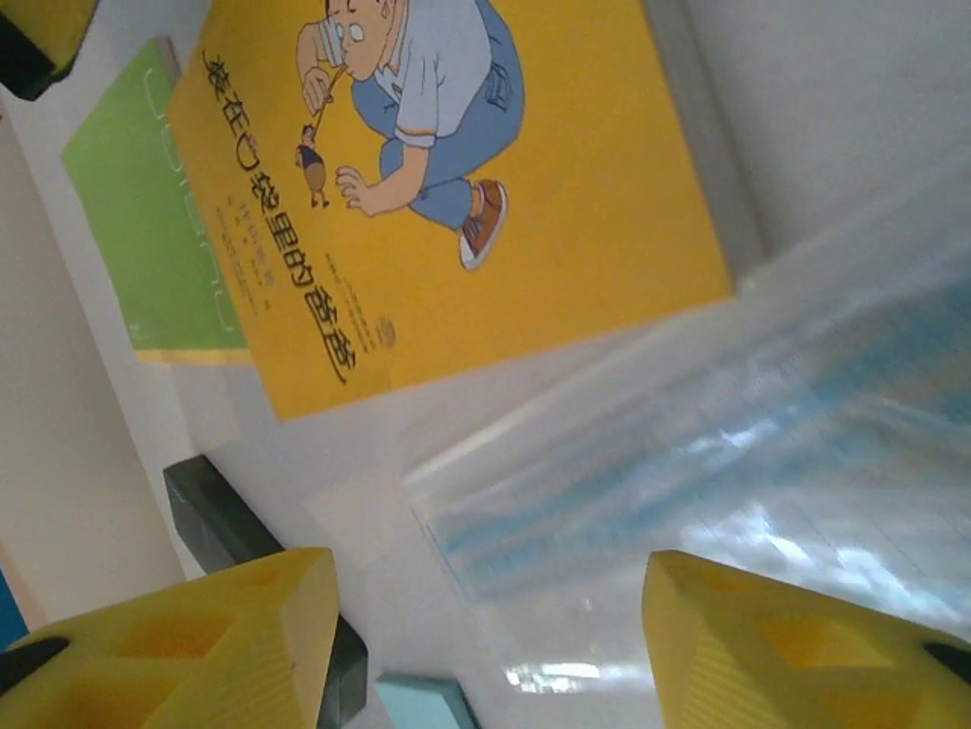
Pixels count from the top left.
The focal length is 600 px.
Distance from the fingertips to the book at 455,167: 97 mm.
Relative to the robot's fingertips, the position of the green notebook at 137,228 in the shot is higher.
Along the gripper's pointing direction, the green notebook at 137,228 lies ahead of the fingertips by 281 mm.
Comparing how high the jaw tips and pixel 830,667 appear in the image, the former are higher.
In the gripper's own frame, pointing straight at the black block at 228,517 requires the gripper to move down.
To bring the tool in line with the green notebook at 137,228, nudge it left.
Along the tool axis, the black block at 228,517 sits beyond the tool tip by 218 mm.
